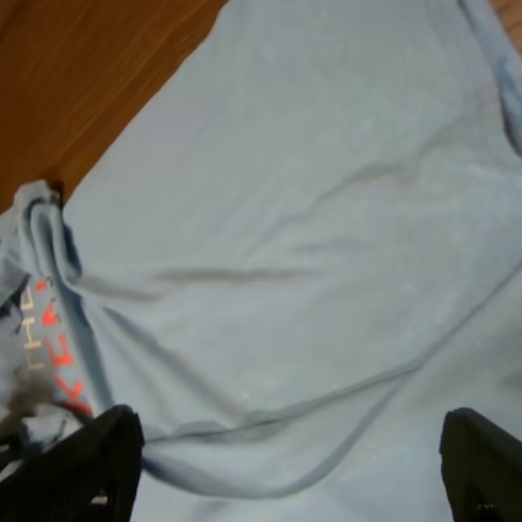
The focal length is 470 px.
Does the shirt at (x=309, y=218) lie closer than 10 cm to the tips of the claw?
No
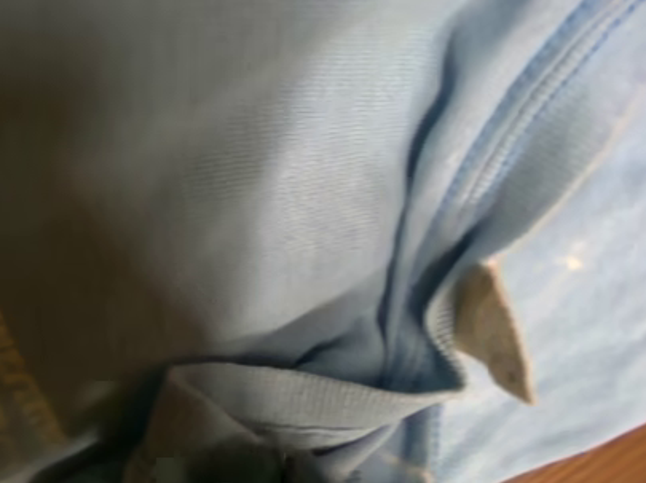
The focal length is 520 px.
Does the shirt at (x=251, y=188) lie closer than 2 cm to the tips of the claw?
No
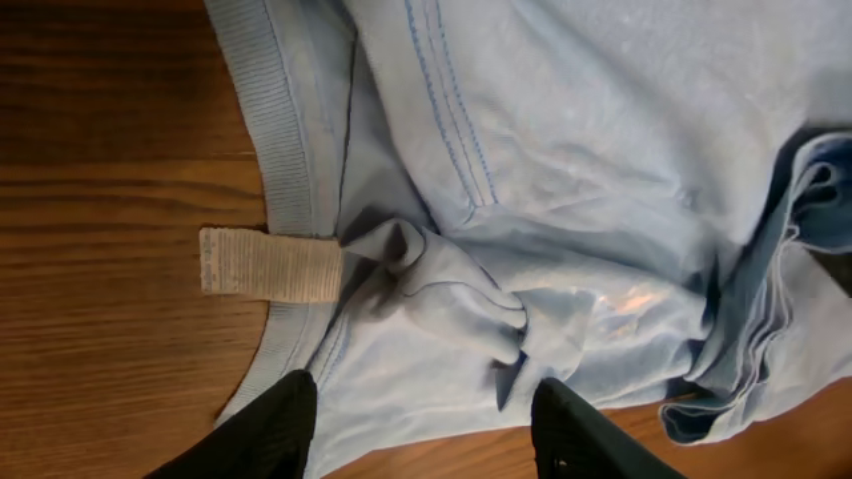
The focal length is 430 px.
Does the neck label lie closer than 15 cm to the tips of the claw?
Yes
